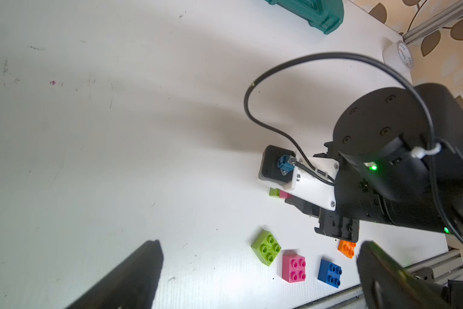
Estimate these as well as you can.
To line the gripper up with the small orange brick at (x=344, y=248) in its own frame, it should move 16.2cm right and 26.1cm down.
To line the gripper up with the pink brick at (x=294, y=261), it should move 5.5cm right and 21.3cm down.
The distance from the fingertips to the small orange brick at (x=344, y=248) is 36.1cm.
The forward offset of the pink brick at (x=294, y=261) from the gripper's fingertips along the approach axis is 13.4cm.
